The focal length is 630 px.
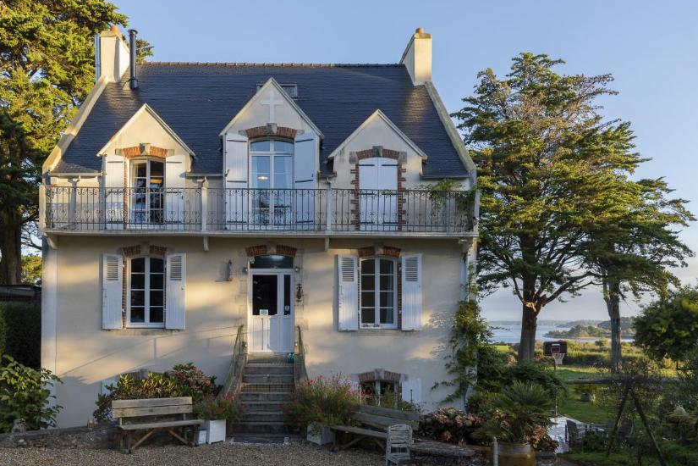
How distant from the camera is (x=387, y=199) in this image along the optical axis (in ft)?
45.3

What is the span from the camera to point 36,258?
34686mm

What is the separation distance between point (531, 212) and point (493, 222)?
48.2 inches

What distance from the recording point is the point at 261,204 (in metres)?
13.7

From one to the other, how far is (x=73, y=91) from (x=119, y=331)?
41.5 ft

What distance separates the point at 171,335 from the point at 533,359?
13.7m

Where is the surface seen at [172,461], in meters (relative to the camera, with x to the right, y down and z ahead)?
(-2.62, 3.37, 9.26)

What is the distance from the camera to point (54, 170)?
44.0 ft

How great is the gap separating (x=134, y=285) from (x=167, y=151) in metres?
3.05

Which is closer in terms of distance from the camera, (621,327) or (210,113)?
(210,113)

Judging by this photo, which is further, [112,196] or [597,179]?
[597,179]

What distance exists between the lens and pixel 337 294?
13.8 meters

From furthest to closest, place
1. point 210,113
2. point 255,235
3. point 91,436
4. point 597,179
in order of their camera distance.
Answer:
1. point 597,179
2. point 210,113
3. point 255,235
4. point 91,436

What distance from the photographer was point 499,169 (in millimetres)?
22179

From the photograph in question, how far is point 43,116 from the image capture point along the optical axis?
20460mm

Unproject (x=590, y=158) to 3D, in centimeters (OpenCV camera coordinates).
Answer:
(832, -258, 2208)

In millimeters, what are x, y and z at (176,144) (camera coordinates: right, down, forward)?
(-3841, -1968, 13883)

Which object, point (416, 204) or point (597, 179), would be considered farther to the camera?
point (597, 179)

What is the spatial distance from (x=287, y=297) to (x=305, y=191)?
239 centimetres

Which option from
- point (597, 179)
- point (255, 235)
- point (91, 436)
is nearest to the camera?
point (91, 436)

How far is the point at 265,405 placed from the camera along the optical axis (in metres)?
11.9

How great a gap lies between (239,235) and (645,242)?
14778mm

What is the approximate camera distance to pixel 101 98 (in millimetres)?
15768
